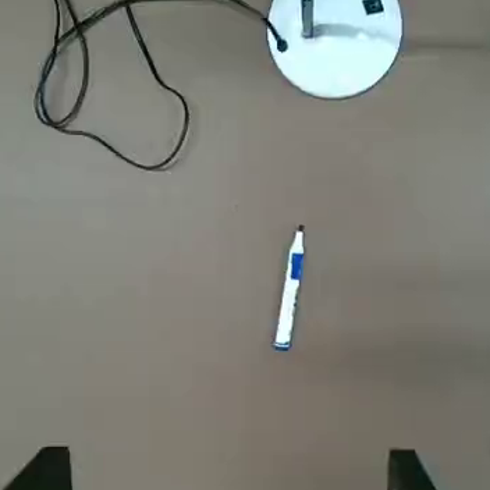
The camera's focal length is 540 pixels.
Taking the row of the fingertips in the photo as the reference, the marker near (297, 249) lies above it.
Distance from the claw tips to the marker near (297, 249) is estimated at 17.4 in.
